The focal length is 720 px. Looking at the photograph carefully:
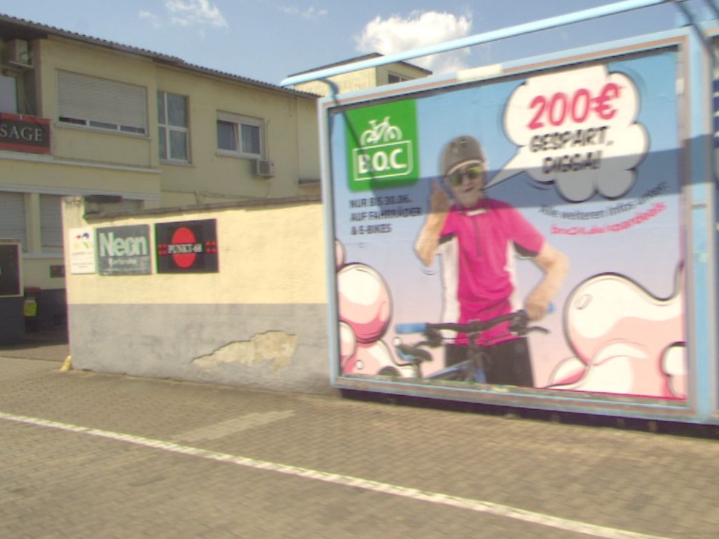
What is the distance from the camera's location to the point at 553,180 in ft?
18.9

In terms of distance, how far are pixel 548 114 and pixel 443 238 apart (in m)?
1.46

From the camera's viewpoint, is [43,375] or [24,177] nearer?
[43,375]

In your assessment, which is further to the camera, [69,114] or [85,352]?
[69,114]

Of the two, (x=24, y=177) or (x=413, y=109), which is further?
(x=24, y=177)

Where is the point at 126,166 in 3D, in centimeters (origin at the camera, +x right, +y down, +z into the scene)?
(-618, -269, 2116)

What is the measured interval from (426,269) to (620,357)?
2032 millimetres

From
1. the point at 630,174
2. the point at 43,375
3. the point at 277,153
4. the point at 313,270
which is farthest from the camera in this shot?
the point at 277,153

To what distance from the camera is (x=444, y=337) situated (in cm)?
658

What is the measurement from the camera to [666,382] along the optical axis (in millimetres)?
5148

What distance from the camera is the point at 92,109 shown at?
68.0 feet

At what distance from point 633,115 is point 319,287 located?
12.4 ft

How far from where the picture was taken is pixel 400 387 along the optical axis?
690 centimetres

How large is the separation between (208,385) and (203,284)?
3.79 ft

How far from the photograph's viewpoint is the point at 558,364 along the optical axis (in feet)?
19.0

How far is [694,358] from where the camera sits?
4.97 meters

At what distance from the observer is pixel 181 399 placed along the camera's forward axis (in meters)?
8.04

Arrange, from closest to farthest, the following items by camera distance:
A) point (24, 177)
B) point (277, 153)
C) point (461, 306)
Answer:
1. point (461, 306)
2. point (24, 177)
3. point (277, 153)

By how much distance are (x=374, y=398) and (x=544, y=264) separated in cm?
236

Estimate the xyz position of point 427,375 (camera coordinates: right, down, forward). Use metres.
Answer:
(0.64, 0.95, 6.71)

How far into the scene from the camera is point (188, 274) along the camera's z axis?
920 cm

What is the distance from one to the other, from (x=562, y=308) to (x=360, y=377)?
2383mm

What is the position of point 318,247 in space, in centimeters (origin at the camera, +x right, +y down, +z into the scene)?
(-39, -23, 773)
